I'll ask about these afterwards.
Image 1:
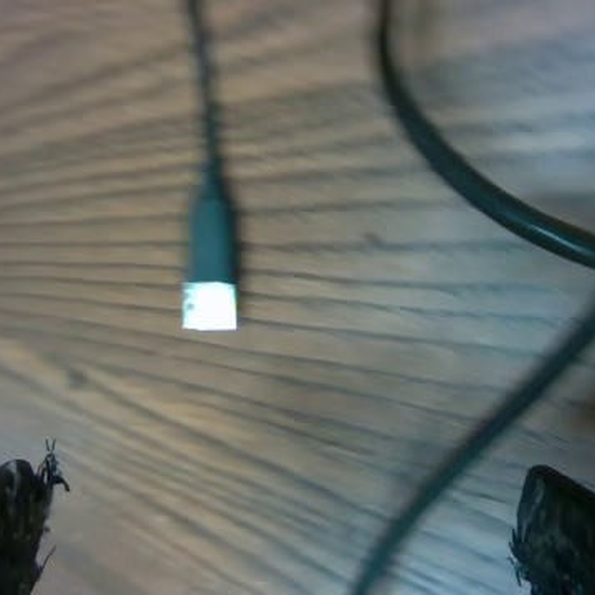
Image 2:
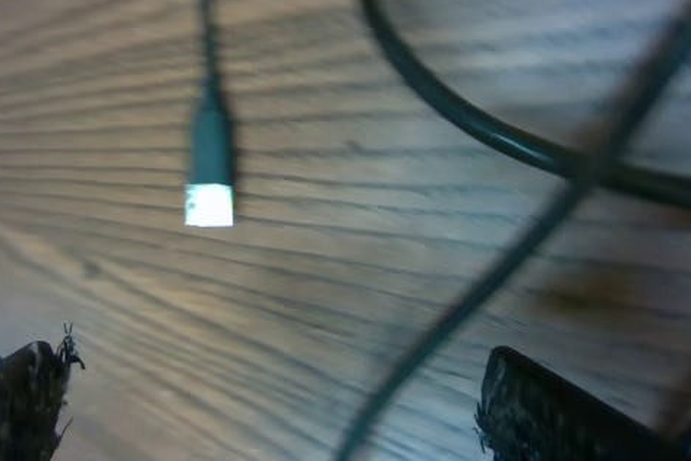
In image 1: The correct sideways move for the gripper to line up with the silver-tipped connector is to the left.
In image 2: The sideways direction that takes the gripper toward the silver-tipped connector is left.
